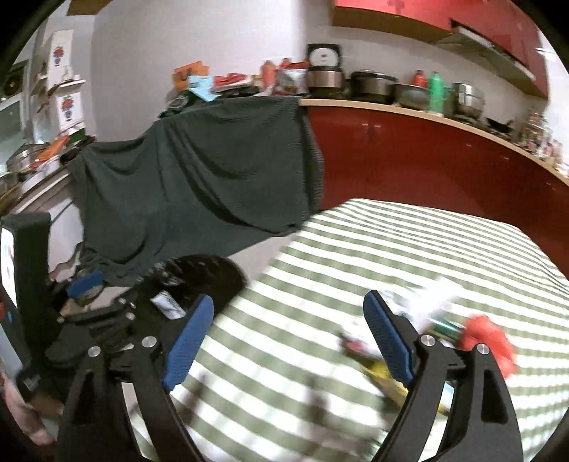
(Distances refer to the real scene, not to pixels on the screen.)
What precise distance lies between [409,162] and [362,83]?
23.20 inches

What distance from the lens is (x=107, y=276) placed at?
0.956m

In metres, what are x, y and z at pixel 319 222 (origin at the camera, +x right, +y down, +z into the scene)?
(0.053, -0.026, 0.361)

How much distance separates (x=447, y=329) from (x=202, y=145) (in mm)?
1406

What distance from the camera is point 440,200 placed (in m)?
1.169

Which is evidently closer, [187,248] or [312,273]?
[312,273]

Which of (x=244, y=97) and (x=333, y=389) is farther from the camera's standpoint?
(x=244, y=97)

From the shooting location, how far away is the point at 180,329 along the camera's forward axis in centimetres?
7.9

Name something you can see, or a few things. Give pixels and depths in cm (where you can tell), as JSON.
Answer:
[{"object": "red bag", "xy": [487, 341]}, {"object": "bin", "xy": [199, 269], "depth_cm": 39.8}, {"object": "table", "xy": [391, 242], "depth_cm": 31.0}]

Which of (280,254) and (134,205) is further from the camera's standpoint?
(134,205)

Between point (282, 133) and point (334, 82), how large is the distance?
1.516 feet

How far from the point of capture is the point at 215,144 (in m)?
1.182

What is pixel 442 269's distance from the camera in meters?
0.252

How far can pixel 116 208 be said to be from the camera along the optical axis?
103.1 cm

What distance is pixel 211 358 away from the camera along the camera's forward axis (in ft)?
0.584

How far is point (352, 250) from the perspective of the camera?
0.980 ft

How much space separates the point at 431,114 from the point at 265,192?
112.6cm

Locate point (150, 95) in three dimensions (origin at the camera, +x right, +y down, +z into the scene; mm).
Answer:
(-1324, -1383, 1444)
